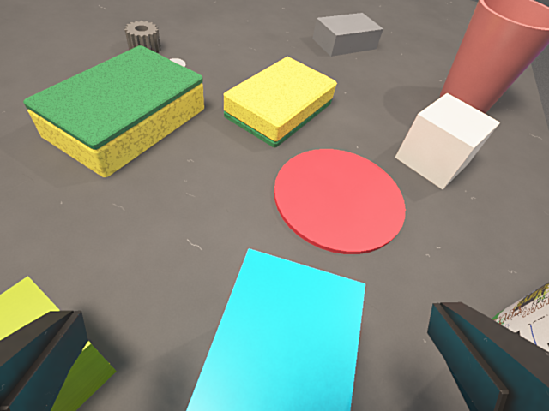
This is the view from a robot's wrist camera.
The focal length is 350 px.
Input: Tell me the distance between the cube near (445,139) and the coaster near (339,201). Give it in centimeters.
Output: Approximately 8.9 centimetres
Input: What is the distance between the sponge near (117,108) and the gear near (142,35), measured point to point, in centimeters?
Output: Approximately 12.7 centimetres
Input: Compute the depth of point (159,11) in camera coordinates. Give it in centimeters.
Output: Approximately 40.2 centimetres
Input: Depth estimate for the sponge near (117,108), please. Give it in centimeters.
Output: Approximately 23.9 centimetres
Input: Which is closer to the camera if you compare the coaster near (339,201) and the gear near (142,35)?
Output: The coaster
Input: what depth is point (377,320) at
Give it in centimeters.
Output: Approximately 20.1 centimetres
